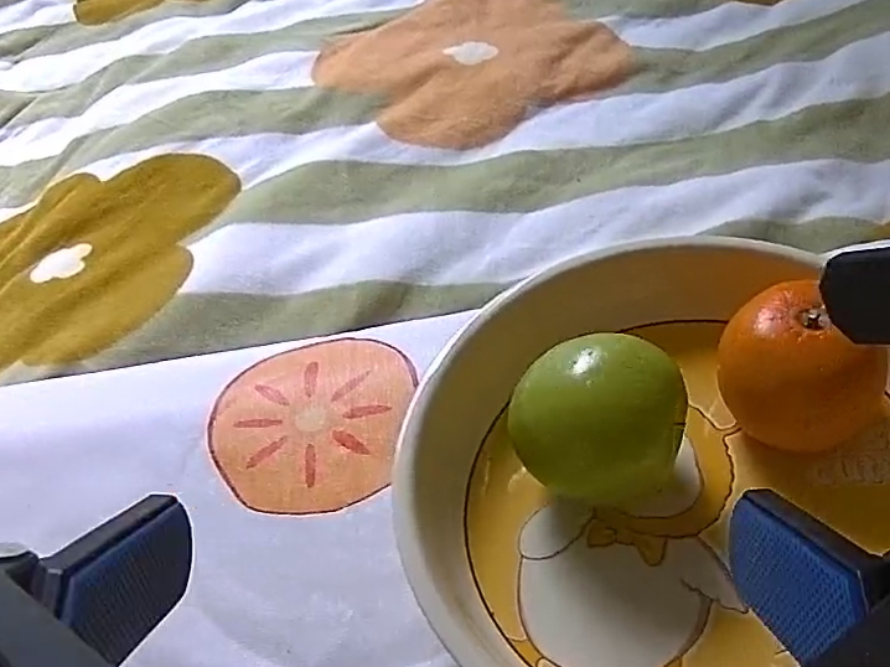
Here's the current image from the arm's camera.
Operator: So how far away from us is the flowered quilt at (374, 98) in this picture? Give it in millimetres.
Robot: 812 mm
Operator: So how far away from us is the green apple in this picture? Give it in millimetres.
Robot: 272 mm
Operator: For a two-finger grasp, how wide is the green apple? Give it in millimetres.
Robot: 54 mm
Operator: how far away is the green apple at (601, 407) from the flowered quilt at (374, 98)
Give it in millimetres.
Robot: 591 mm
